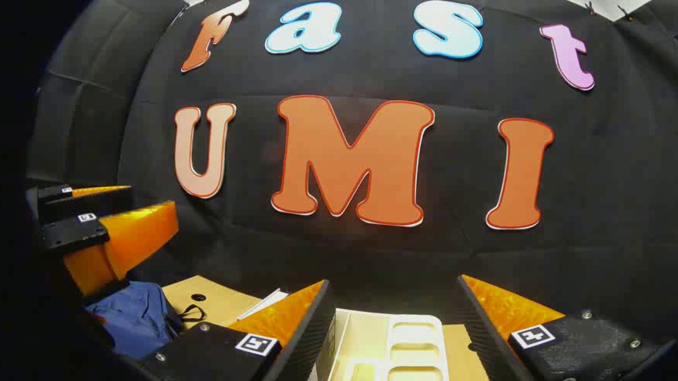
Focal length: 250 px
Query: depth of the surface at column 225, row 234
[metres] Leave out the unit.
Result: 0.647
Query: Estimate the true distance between the surface at column 504, row 94 and the surface at column 505, row 135. [metres] Leave out the unit.
Result: 0.108
Query: Where along the depth axis is the surface at column 505, row 135, counting from the camera? [metres] Leave out the unit.
Result: 0.401
Query: i need the depth for the surface at column 280, row 2
[metres] Leave out the unit.
Result: 0.549
